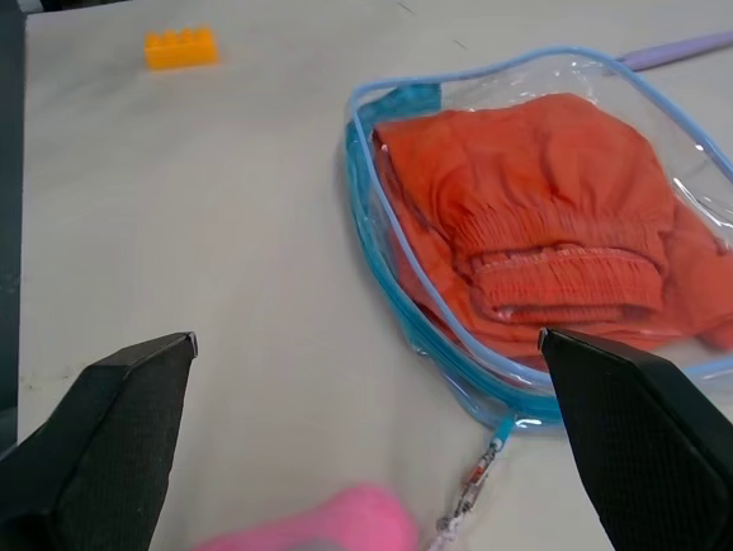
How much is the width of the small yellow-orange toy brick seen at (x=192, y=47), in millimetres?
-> 26 millimetres.
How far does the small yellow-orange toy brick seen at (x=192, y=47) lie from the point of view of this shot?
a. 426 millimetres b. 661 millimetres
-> a
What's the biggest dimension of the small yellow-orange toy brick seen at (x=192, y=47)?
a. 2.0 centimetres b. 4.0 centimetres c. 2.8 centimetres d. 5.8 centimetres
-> d
